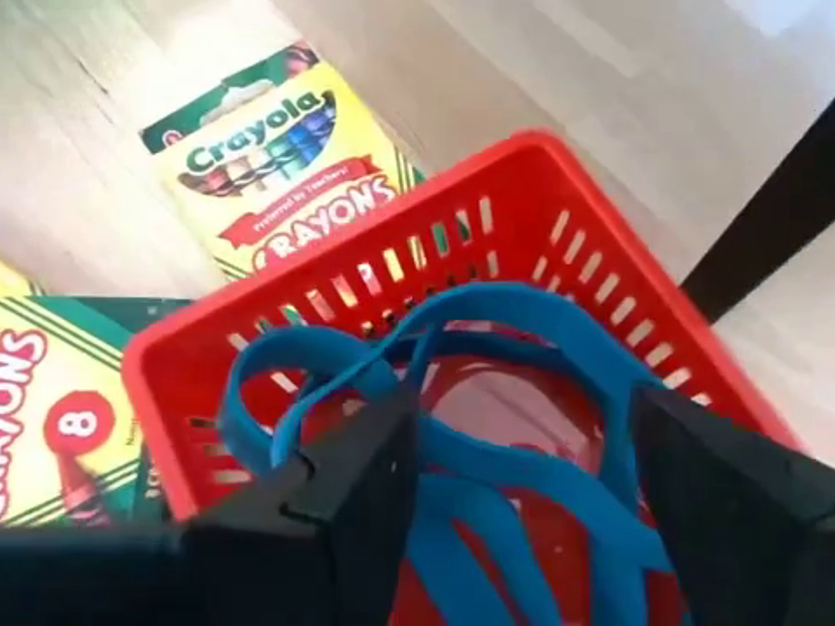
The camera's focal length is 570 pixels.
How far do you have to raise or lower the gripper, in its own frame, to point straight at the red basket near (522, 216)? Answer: up: 2.4 cm
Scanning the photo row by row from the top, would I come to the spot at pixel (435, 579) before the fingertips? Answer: no
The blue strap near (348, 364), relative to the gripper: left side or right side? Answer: left
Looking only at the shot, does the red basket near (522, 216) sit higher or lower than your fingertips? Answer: higher
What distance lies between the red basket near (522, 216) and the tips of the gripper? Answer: around 6.9 cm
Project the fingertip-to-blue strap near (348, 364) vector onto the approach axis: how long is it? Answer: around 3.9 cm
